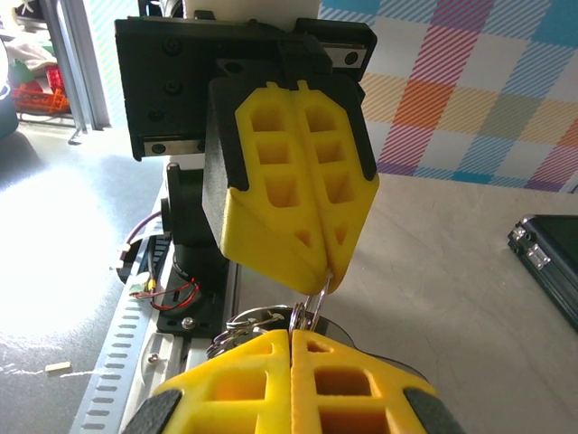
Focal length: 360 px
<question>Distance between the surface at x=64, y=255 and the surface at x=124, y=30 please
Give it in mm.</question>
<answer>416 millimeters</answer>
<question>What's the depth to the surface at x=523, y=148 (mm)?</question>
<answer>722 millimeters</answer>
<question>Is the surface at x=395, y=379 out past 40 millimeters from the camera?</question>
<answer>Yep</answer>
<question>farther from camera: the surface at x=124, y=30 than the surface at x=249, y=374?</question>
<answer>Yep</answer>
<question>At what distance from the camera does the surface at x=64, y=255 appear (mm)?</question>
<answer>439 millimeters</answer>
